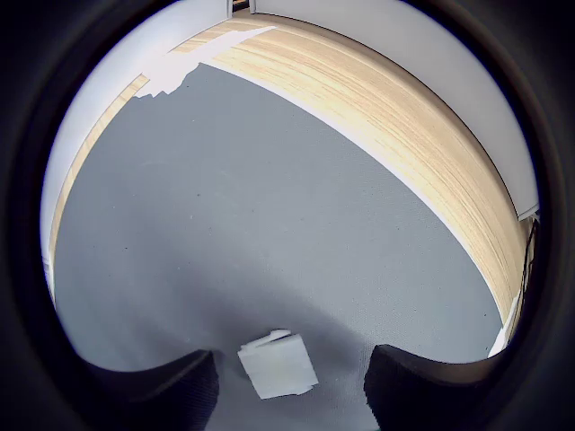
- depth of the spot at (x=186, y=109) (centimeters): 11
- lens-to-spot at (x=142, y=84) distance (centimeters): 12
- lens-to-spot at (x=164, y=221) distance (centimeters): 10
